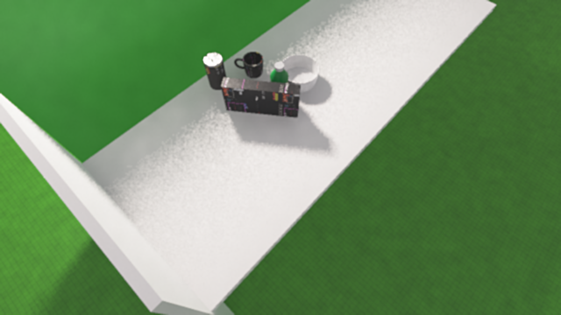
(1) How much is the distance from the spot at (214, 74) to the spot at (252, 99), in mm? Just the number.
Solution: 168
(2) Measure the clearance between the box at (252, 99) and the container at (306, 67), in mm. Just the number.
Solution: 66
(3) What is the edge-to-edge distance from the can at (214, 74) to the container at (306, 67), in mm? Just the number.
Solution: 194
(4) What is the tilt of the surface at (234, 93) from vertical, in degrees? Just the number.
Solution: 1
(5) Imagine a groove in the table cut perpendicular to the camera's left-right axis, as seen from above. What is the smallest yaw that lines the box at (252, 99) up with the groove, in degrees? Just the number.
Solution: 83
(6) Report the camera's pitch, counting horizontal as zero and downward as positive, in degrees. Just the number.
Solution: 61
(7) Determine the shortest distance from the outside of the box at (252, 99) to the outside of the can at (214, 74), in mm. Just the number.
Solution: 60
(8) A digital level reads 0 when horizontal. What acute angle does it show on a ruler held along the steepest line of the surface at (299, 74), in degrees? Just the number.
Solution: 0
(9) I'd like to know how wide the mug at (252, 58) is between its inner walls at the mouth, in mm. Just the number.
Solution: 66
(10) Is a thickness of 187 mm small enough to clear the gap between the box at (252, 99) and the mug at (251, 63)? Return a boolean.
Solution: false
